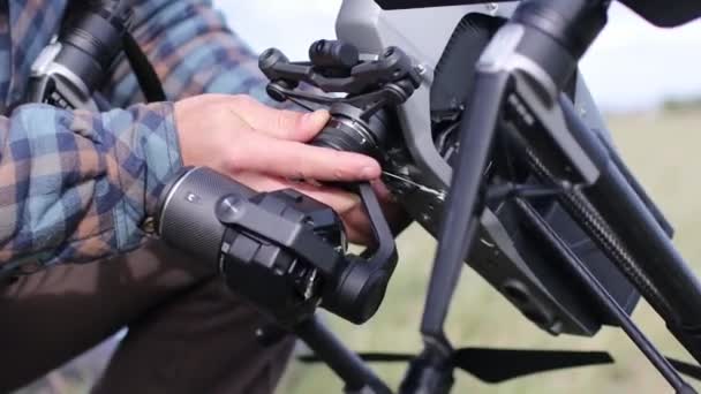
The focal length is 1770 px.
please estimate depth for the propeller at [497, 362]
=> Estimated at 182.9 cm.
